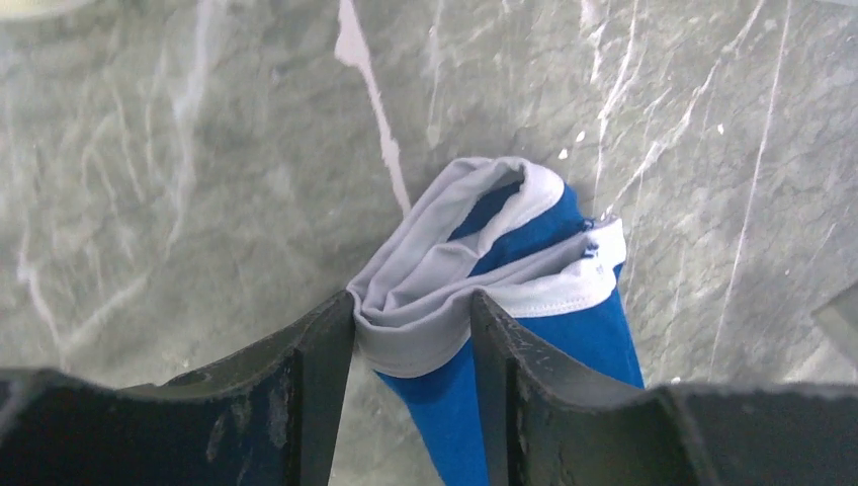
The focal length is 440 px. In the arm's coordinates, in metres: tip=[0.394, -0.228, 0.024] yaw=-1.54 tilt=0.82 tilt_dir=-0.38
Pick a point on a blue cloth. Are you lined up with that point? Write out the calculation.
Blue cloth: at (588, 333)
Going straight down, the gripper lands at: (409, 296)
Error right in the picture: about 0.068 m
Error up in the picture: about -0.018 m
Picture right, in the arm's axes = (cos(yaw), sin(yaw)) = (cos(-1.54), sin(-1.54)) = (0.031, -1.000)
Picture up, in the arm's axes = (-sin(yaw), cos(yaw)) = (1.000, 0.031)
Move = error right * picture right + error up * picture up = 0.068 * (0.031, -1.000) + (-0.018) * (1.000, 0.031) = (-0.016, -0.069) m
Goal = tip + move = (0.394, -0.228) + (-0.016, -0.069) = (0.378, -0.297) m
Length of the move = sqrt((-0.016)^2 + (-0.069)^2) = 0.071 m
Lined up (within 0.02 m)? 0.071 >= 0.02, so no
